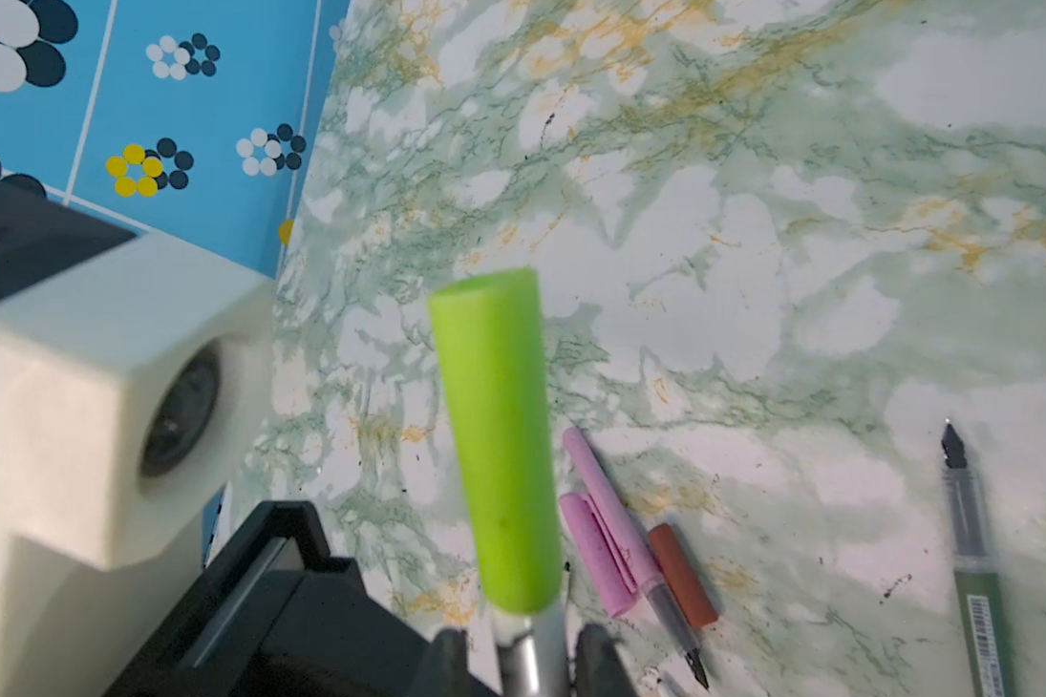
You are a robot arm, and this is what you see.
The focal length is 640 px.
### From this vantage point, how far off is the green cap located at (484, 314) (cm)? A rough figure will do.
7 centimetres

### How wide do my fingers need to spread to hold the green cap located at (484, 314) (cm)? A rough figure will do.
1 centimetre

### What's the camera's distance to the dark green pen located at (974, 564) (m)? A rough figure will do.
0.21 metres

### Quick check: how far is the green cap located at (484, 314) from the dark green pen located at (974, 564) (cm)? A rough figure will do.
22 centimetres

